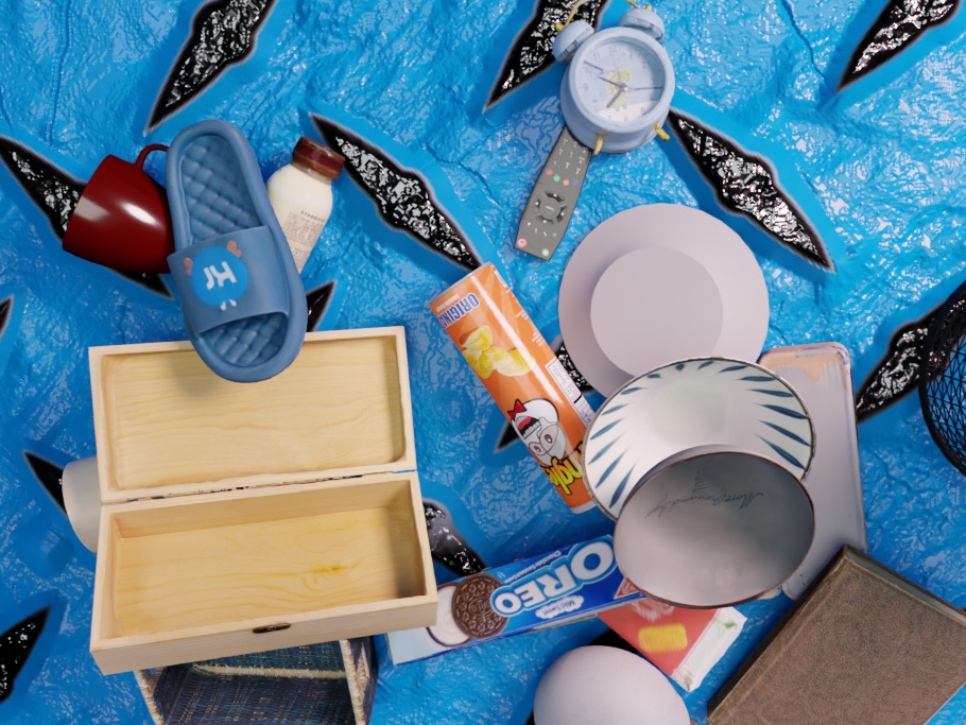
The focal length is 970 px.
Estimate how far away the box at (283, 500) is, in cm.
77.3
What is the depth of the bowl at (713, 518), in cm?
72.5
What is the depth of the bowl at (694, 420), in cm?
76.3
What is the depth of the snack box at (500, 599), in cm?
81.4
